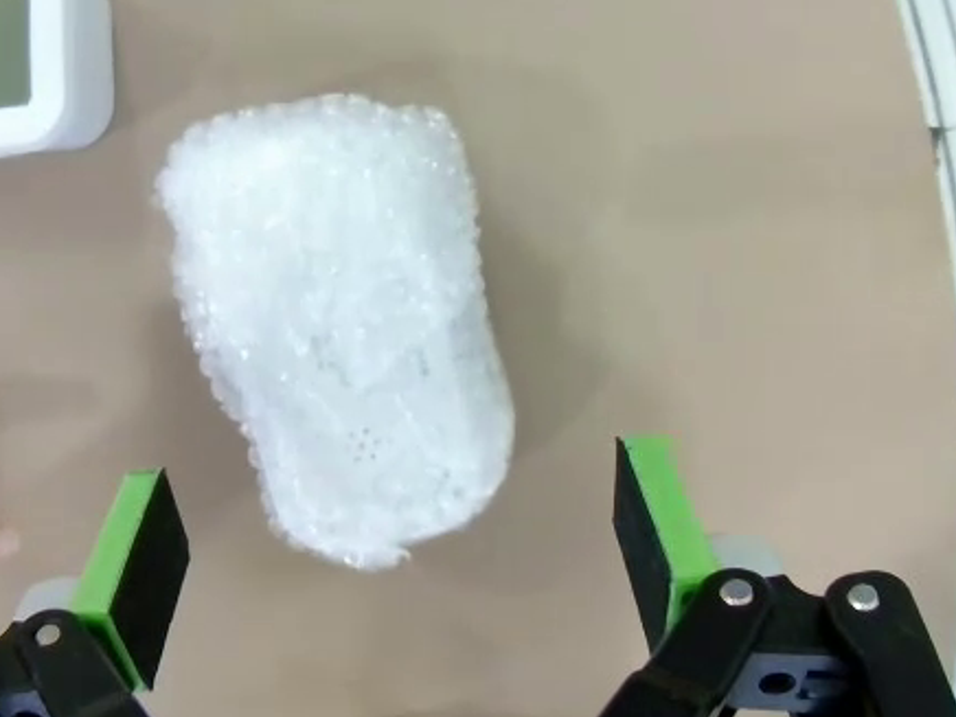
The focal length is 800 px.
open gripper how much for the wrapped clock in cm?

9.2 cm.

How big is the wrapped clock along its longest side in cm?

15.5 cm.

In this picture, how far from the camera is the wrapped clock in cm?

23.5 cm.

